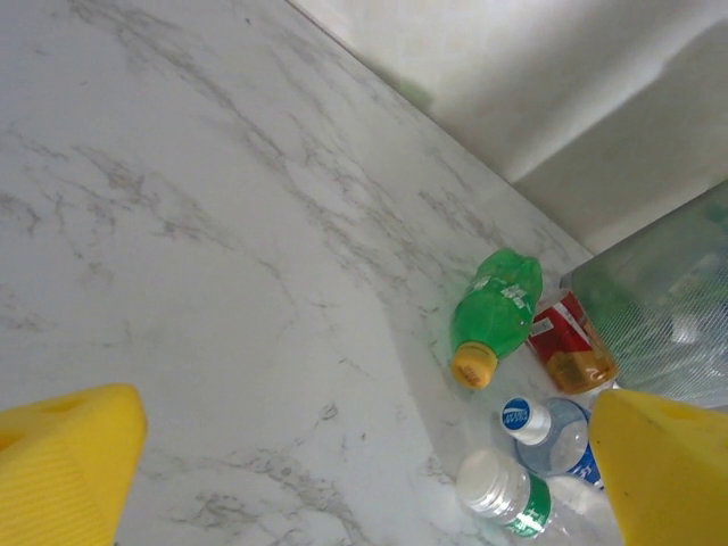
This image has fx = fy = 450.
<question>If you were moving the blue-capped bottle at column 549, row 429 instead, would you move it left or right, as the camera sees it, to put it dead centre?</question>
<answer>Left.</answer>
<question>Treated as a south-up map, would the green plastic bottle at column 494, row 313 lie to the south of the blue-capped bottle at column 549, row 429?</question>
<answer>Yes.</answer>
